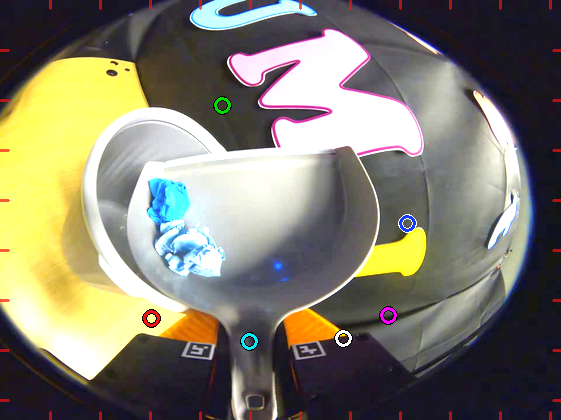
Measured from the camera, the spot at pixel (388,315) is 43.3 cm away.
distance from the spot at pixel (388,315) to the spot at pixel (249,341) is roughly 59.4 cm
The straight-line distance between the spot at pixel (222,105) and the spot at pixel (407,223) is 53.3 cm.
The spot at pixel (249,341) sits 7.9 cm from the camera.
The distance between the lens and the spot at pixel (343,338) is 6.6 cm.
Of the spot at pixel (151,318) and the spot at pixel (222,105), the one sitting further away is the spot at pixel (222,105).
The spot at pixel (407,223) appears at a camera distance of 36.8 cm.
